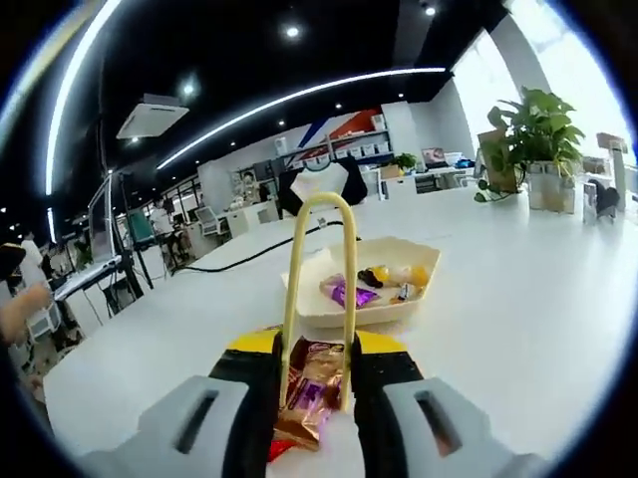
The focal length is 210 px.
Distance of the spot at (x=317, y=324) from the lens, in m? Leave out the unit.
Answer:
0.190
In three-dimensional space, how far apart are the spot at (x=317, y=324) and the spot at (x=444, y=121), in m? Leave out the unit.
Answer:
5.117
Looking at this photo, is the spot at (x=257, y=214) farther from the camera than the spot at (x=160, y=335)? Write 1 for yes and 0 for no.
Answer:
1
